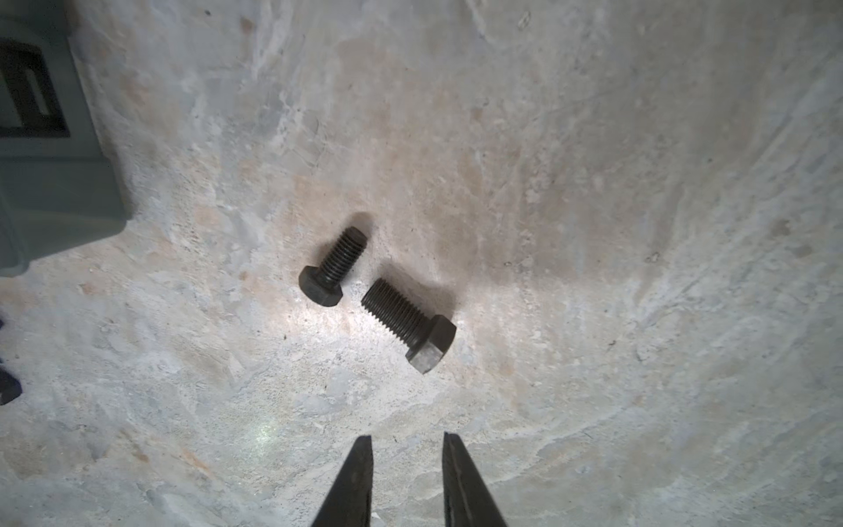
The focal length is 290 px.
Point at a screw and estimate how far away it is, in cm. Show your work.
Position in the image: (426, 333)
Edges: (369, 289), (444, 354)
Size in the image = sqrt((444 - 369)**2 + (354 - 289)**2) = 99 px
Physical size ~ 4.0 cm
Distance from the camera = focal length * physical size / size in the image = 290 * 4.0 / 99 = 11.7 cm
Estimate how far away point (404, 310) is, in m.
0.125
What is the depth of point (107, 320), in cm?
16.6
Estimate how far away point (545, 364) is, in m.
0.142
